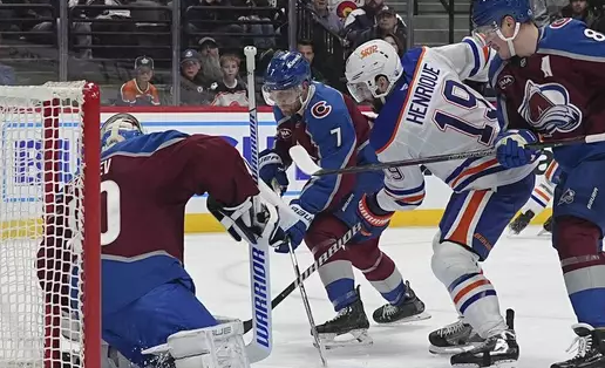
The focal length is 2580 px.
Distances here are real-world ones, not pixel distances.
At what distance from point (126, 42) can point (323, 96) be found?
7304 millimetres

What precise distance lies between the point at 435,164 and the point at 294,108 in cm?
86

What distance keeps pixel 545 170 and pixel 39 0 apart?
121 inches

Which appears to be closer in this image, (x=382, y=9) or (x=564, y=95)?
(x=564, y=95)

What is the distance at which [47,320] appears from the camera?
5854 mm

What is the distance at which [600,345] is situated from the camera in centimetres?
648

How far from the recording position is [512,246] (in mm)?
13257

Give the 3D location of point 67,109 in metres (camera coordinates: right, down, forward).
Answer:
(-0.49, -0.16, 5.44)

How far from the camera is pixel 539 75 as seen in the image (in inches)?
263

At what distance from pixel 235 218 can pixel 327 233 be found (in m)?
1.82

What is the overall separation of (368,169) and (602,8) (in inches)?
369

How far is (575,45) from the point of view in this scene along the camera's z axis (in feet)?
21.6

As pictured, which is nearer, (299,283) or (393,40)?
(299,283)

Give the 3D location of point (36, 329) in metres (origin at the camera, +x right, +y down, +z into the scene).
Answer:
(-0.61, 0.33, 5.91)

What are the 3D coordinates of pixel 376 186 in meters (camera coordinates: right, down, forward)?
(0.25, 0.01, 8.65)

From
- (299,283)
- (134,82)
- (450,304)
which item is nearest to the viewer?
(299,283)

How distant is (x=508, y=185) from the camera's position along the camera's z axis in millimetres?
7223

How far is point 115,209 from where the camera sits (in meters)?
6.32

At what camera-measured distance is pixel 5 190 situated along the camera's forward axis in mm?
5997

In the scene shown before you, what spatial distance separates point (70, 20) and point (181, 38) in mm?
702

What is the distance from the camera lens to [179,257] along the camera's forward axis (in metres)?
6.61

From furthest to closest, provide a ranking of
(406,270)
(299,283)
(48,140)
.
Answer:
(406,270)
(299,283)
(48,140)
